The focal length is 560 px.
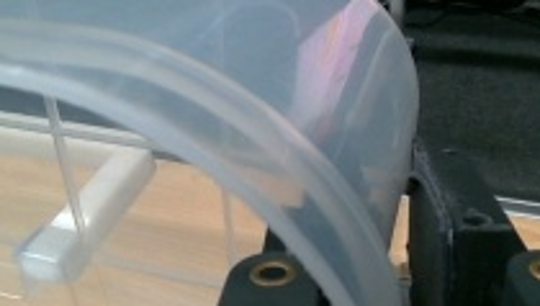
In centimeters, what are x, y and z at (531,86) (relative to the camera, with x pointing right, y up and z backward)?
(76.6, 19.6, -156.0)

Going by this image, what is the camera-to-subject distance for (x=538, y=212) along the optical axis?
1.22 meters

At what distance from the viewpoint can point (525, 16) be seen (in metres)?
1.85

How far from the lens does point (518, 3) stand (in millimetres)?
1850

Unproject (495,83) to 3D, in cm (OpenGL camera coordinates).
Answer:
(66.6, 20.5, -158.6)

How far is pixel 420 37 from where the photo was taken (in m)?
1.82

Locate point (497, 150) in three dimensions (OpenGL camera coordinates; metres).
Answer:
(0.586, 0.006, -1.382)

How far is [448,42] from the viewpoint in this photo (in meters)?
1.77

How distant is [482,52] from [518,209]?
26.31 inches

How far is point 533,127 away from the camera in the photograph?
56.28 inches

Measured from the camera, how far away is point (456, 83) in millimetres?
1608

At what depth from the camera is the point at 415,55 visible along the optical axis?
1.75 metres

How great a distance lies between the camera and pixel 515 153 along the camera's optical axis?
1.37 meters
